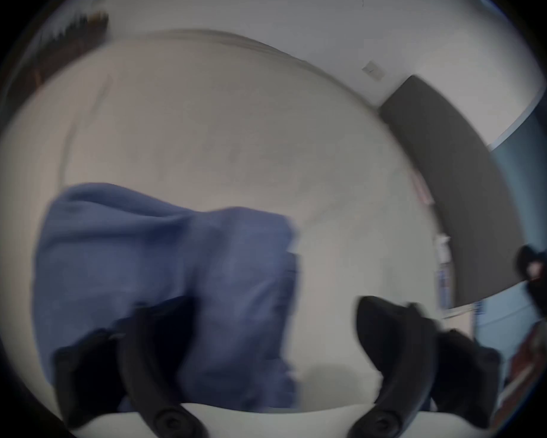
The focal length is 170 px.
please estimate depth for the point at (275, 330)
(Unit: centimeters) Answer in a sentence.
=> The point at (275, 330) lies at roughly 13.6 cm from the camera.
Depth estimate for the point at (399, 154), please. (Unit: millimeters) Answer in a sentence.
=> The range from the camera to the point at (399, 154) is 712 mm.
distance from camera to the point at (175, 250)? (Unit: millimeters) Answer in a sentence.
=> The estimated depth of the point at (175, 250) from the camera is 130 mm.
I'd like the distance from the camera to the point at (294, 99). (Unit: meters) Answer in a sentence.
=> The point at (294, 99) appears at a camera distance of 0.352 m.
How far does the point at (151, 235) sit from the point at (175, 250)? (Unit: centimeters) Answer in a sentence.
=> Taking depth into account, the point at (175, 250) and the point at (151, 235) are 2.7 cm apart.
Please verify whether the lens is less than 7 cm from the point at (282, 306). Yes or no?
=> No
